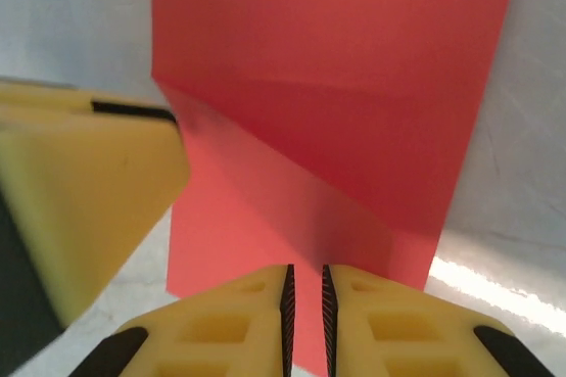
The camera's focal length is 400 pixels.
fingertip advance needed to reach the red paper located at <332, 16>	46 millimeters
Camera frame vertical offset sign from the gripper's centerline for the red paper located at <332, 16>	up
